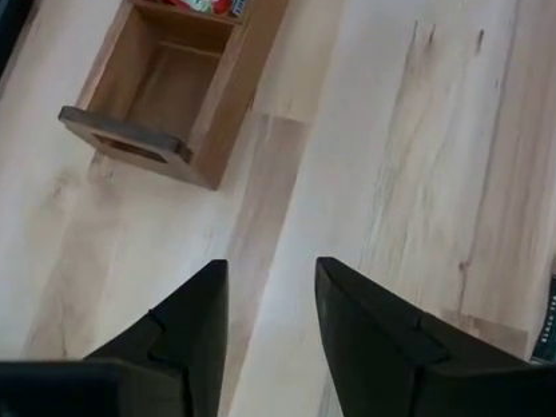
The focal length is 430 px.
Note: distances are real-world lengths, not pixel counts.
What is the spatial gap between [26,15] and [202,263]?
233 millimetres

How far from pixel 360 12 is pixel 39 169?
9.06 inches

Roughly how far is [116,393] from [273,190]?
221 mm

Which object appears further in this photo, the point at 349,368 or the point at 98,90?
the point at 98,90

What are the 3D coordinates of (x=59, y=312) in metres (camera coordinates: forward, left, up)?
(0.250, 0.132, -0.063)

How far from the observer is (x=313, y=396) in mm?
227

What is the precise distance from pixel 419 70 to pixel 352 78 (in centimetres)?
3.8

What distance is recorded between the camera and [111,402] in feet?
0.112

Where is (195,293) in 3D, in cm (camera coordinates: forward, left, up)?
(8.3, 1.6, -1.6)

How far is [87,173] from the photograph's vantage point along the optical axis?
0.269 metres

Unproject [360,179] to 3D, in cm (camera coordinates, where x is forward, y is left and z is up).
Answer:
(25.0, -4.6, 1.6)

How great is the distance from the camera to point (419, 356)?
0.063 meters

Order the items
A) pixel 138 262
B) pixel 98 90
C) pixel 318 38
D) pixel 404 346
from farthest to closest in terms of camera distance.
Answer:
pixel 318 38 → pixel 138 262 → pixel 98 90 → pixel 404 346

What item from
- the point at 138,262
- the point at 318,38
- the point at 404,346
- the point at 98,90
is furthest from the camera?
the point at 318,38

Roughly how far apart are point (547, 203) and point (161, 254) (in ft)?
0.691

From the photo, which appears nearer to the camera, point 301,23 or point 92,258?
point 92,258

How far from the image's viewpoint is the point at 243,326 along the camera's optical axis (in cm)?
23.8

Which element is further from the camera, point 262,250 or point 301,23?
point 301,23

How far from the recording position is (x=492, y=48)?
0.850 ft

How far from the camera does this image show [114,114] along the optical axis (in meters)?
0.249

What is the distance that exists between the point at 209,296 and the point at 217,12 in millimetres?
205

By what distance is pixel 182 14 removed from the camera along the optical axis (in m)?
0.234

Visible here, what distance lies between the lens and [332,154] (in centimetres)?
25.5
